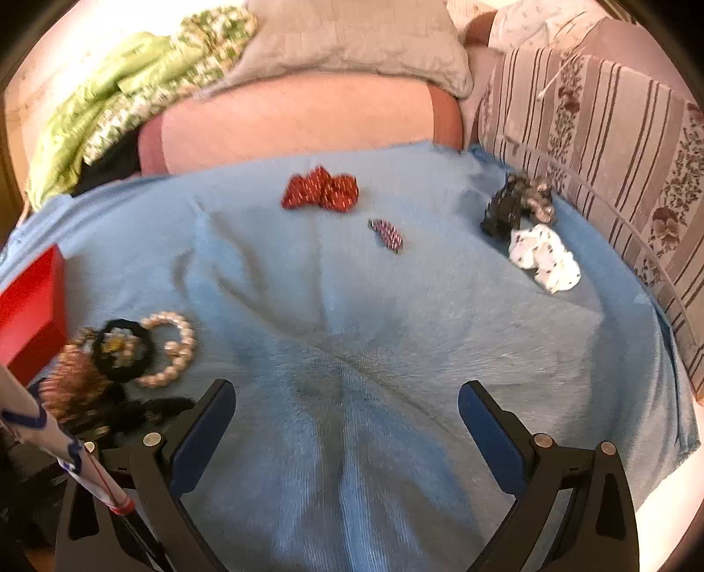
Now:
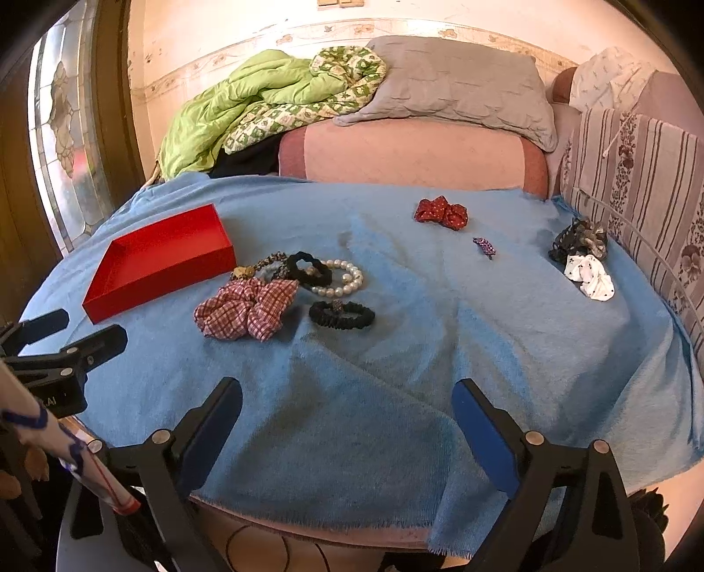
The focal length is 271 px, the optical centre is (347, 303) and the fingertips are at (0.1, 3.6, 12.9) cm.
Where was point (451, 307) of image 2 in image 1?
[329, 387]
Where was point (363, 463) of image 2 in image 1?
out of view
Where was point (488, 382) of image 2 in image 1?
[403, 539]
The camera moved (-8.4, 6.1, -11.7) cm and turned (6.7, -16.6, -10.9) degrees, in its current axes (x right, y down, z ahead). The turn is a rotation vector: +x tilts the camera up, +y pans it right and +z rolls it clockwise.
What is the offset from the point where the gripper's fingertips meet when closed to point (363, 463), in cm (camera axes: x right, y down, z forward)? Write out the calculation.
In image 1: out of view, so can't triangulate
Estimated depth ≈ 15.9 cm
Right of the camera ≈ 1.1 cm
Down from the camera ≈ 10.7 cm
From the fingertips = (right, down, depth) - fingertips = (1.1, 10.7, 15.9) - (0.1, 3.6, 12.9) = (1.0, 7.1, 3.0) cm
Would closing now pinch that exact spot? no
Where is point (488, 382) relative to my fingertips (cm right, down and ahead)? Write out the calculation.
In image 1: (403, 539)
Lens distortion: too large to triangulate
Estimated depth ≈ 19.5 cm
Right of the camera ≈ 11.7 cm
Down from the camera ≈ 6.5 cm
From the fingertips = (right, down, depth) - fingertips = (11.7, 6.5, 19.5) - (0.1, 3.6, 12.9) = (11.6, 2.9, 6.6) cm
Would closing now pinch that exact spot? no
